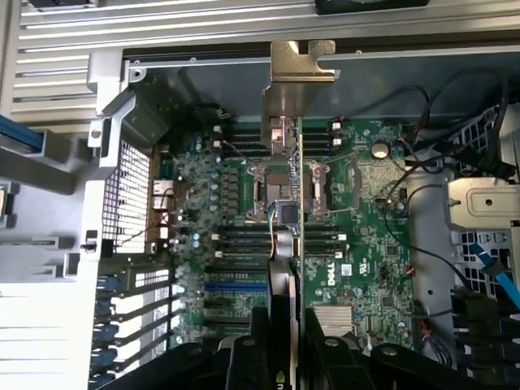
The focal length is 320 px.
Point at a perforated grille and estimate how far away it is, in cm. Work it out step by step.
Location: (125, 205)
Opposite edges: (123, 252), (129, 144)
Apparent size = √((129 − 123)² + (252 − 144)²) = 108 px
Physical size ≈ 11.0 cm
Depth = focal length × physical size ÷ apparent size = 320 × 11.0 ÷ 108 = 32.6 cm
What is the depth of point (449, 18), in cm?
43.9
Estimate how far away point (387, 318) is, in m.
0.363
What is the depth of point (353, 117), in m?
0.398
